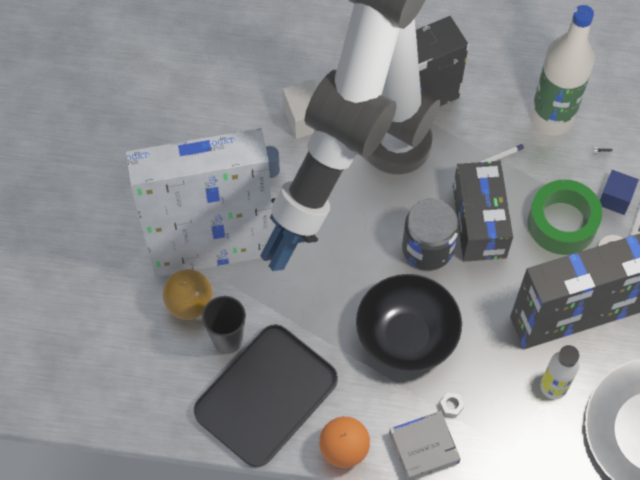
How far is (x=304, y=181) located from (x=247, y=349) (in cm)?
36.4

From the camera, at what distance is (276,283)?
7.029 ft

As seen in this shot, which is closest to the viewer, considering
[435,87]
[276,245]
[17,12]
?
[276,245]

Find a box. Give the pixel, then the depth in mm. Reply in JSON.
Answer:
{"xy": [203, 200], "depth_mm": 1945}

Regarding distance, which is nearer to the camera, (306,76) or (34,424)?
(34,424)

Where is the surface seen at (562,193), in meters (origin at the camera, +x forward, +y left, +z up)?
(2.175, -0.395, 0.076)

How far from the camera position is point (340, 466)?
1976 millimetres

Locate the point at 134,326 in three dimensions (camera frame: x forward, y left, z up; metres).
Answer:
(2.110, 0.293, -0.137)

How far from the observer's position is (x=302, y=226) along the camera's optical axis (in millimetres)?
1861

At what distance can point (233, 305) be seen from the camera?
203.8 centimetres

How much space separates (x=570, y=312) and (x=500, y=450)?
0.234 meters

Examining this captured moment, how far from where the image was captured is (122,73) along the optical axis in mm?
2313

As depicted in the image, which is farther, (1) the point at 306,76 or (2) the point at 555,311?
(1) the point at 306,76

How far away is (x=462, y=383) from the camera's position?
2070mm

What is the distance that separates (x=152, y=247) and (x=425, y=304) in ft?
1.436

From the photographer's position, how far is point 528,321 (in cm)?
202.1

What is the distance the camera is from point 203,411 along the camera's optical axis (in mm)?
2047

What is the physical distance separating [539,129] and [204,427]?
757 mm
